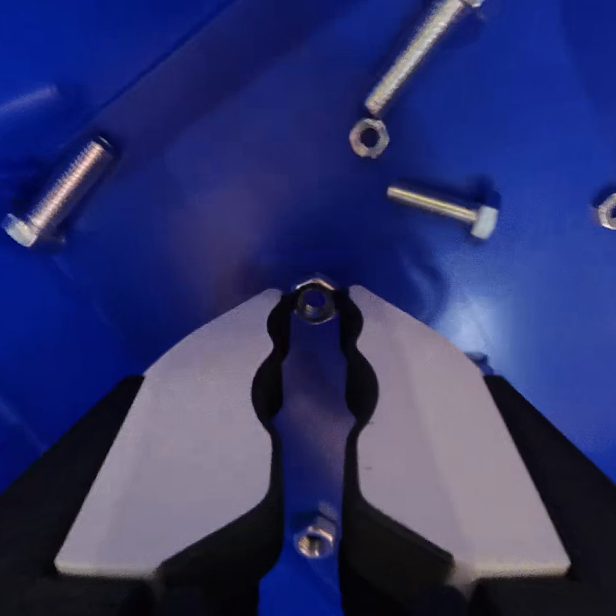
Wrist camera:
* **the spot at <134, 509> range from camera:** 6.9 cm
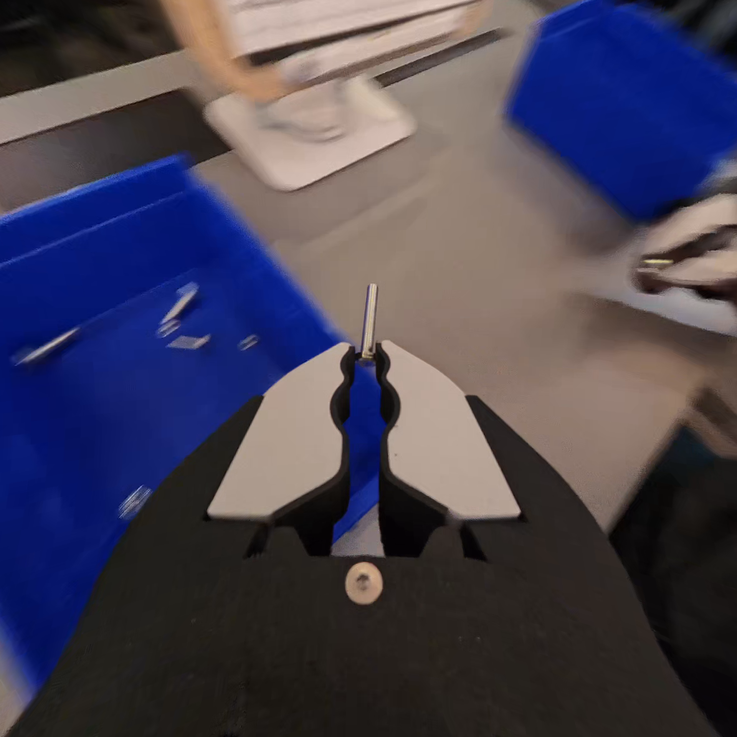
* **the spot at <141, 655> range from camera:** 4.2 cm
